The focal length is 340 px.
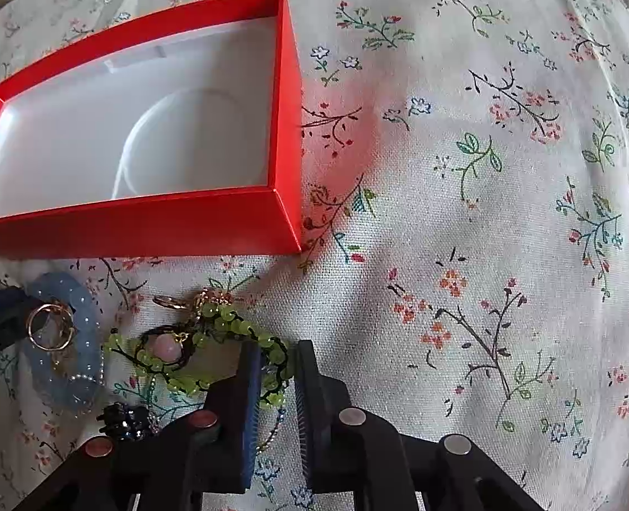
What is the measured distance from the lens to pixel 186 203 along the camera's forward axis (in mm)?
83

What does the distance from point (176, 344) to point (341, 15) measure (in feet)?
0.629

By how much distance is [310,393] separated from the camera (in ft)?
0.291

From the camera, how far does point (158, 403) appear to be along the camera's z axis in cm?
12.5

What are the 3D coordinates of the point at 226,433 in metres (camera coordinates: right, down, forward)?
(-0.021, 0.043, 0.073)

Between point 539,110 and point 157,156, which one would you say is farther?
point 539,110

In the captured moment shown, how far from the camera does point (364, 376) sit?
0.119m

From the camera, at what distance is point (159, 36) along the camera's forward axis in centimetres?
11.7

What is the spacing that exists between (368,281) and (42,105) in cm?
18.2

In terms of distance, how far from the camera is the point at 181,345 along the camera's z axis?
0.422ft

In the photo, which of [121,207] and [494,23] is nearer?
[121,207]

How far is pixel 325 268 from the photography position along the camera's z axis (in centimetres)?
12.5

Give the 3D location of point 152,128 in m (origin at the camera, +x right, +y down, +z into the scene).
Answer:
(-0.061, -0.050, 0.115)

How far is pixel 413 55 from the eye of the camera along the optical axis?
5.73 inches

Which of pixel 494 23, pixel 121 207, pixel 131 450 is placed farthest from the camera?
pixel 494 23

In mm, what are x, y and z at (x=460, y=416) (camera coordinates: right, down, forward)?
(57, 60, 111)

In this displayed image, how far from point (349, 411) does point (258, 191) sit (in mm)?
58

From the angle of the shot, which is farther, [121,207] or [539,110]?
[539,110]

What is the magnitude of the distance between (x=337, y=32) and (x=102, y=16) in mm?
188

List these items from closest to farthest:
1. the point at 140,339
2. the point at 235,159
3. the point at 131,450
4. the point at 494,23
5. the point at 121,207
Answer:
the point at 131,450
the point at 121,207
the point at 235,159
the point at 140,339
the point at 494,23

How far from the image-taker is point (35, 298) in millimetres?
133

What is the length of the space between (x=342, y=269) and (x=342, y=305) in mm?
13

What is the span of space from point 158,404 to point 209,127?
4.48 inches
